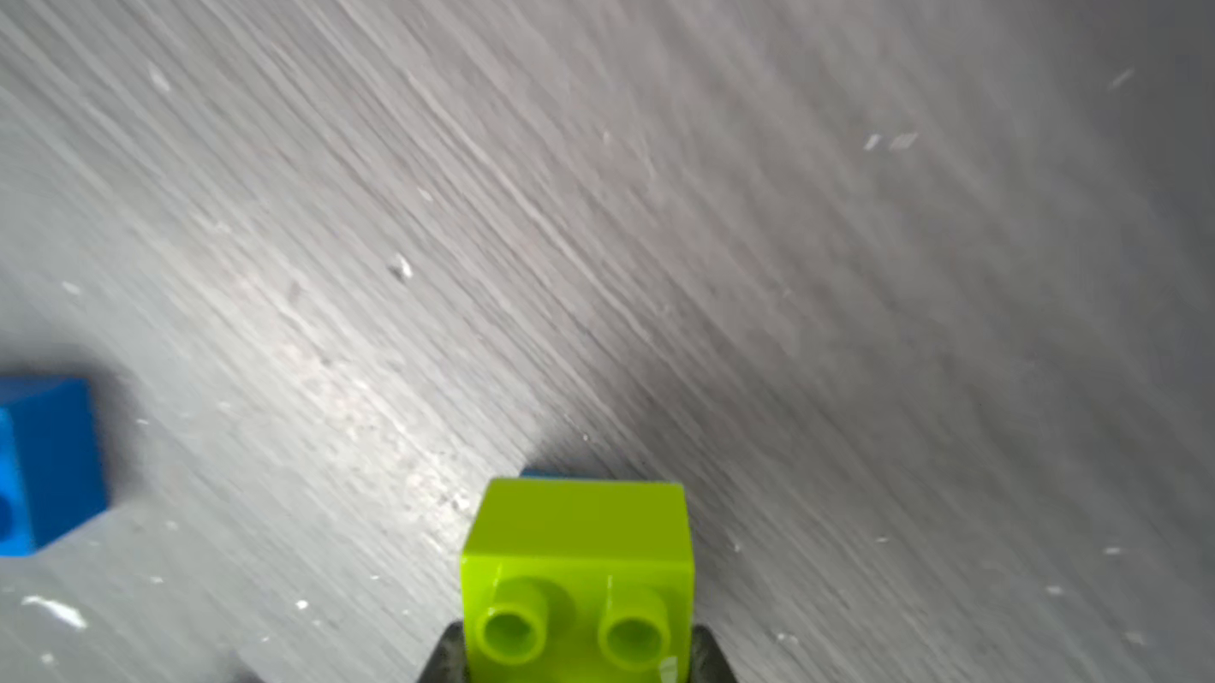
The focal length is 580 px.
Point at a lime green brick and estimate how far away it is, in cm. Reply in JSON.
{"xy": [578, 562], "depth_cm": 7.5}
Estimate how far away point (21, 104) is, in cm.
12.2
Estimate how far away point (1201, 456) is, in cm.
12.0
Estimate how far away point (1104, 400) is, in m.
0.119
